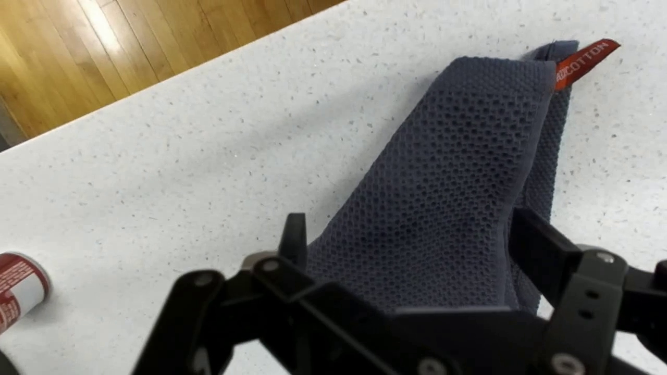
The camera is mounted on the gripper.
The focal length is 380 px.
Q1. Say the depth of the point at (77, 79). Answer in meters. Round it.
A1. I'd say 1.22 meters.

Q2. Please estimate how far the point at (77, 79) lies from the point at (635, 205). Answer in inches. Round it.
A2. Approximately 58 inches.

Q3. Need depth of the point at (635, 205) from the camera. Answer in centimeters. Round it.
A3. Its depth is about 24 centimeters.

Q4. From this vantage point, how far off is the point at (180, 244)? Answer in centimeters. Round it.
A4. Close to 31 centimeters.

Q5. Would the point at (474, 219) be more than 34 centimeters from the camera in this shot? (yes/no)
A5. no

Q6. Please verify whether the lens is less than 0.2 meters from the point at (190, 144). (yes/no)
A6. no

